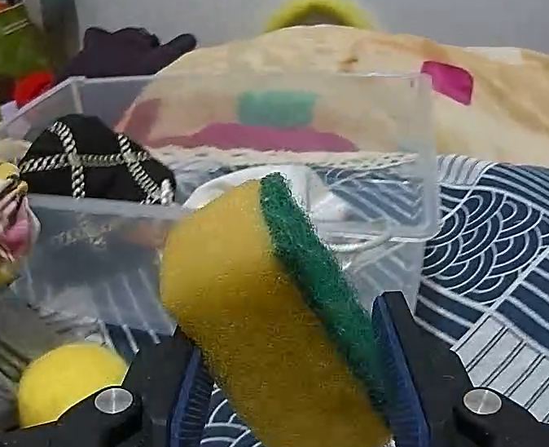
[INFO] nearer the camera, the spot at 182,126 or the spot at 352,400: spot at 352,400
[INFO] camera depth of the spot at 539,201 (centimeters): 25
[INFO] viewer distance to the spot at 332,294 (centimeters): 9
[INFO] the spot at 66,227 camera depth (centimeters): 20
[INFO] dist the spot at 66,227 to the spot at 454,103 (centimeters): 59
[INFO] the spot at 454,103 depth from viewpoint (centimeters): 66
